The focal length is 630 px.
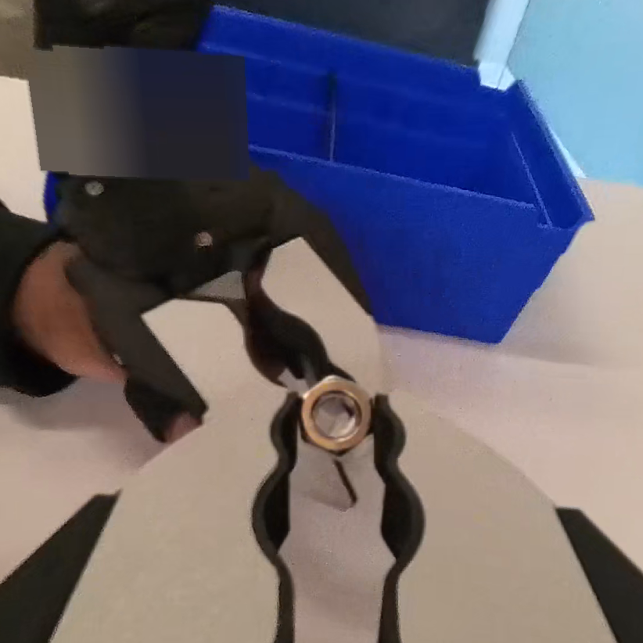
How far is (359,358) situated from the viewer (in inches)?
8.61

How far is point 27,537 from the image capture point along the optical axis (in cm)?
25.0

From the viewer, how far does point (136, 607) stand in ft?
0.230

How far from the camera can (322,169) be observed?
0.335 m

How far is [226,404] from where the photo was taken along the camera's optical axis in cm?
20.1

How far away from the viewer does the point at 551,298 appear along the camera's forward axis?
1.557 ft

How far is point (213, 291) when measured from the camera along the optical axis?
0.240m

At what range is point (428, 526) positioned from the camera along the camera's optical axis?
0.273 feet

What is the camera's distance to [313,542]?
271mm

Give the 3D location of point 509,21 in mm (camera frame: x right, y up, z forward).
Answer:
(349, 524, 1264)
